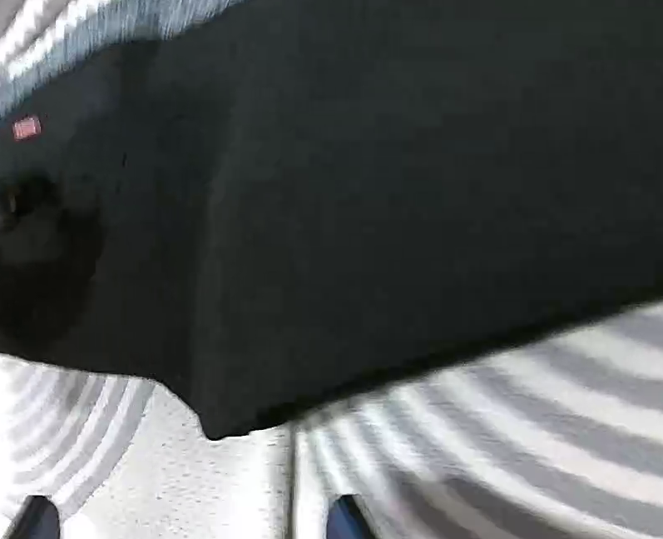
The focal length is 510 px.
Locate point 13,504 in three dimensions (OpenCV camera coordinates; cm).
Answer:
(-19.4, 14.3, 24.7)

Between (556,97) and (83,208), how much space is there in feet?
0.68

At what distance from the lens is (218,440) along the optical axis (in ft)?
0.58

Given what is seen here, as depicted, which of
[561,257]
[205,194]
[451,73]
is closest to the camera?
[561,257]

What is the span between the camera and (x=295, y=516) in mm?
159

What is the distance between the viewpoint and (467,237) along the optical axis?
0.13 m

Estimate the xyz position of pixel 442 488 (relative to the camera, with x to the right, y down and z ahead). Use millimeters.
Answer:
(33, 57, 128)

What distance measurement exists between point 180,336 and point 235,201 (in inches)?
2.28

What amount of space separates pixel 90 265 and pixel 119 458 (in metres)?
0.09

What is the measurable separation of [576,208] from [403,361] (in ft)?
0.21

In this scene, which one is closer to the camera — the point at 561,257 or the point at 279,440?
the point at 561,257

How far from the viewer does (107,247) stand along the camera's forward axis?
21.6cm

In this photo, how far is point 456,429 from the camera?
0.423 feet

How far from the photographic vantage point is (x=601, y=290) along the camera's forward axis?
112mm

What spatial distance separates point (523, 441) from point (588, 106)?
0.283 ft

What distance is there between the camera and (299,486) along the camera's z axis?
6.27 inches

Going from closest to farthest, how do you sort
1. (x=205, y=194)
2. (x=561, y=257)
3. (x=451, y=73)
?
1. (x=561, y=257)
2. (x=451, y=73)
3. (x=205, y=194)

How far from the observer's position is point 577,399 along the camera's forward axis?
0.11m

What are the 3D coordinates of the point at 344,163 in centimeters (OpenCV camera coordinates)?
(0.5, -3.3, 16.0)

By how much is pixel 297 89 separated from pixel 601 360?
0.425 feet

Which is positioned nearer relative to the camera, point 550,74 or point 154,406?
point 550,74

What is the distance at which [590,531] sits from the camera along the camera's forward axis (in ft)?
0.34

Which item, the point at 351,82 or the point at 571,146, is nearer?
the point at 571,146
